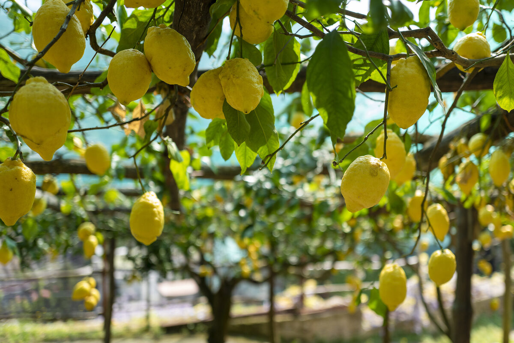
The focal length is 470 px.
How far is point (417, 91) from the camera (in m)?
0.712
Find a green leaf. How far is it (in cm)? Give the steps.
Pixel: (332, 82)
Endpoints: (328, 33), (339, 136)
Size in the image = sqrt((339 - 328)^2 + (136 - 33)^2) = 104 px
Actual size: about 13.5 cm
Distance from the camera = focal length * actual size / size in the image = 470 * 13.5 / 104 = 61.0 cm
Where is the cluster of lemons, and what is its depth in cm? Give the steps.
Pixel: (86, 293)
Endpoints: (82, 280), (92, 310)
Size in the image = sqrt((92 - 82)^2 + (310 - 280)^2) = 32 px
Actual size: about 18.0 cm
Distance from the camera = focal length * actual size / size in the image = 470 * 18.0 / 32 = 264.4 cm
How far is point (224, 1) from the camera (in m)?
0.769
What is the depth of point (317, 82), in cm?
62.4
